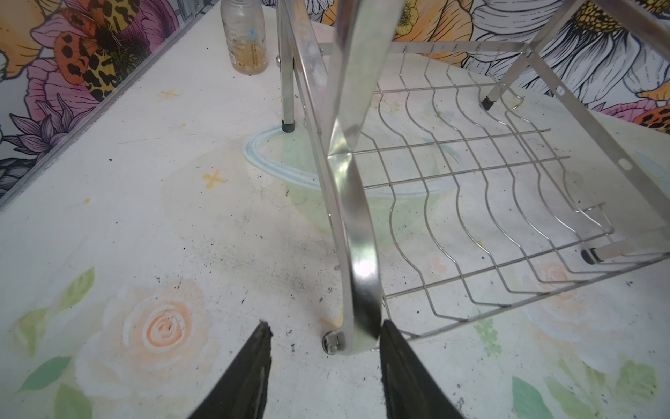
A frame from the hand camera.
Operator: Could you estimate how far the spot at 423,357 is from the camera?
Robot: 0.199 m
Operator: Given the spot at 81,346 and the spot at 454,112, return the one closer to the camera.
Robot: the spot at 81,346
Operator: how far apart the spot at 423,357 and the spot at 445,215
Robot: 0.135 m
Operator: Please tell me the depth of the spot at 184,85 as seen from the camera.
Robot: 0.306 m
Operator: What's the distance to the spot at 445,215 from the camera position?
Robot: 0.262 m
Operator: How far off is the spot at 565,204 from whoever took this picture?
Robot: 0.292 m
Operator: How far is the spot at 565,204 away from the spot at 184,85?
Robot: 0.505 m
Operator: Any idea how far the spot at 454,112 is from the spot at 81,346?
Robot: 0.465 m
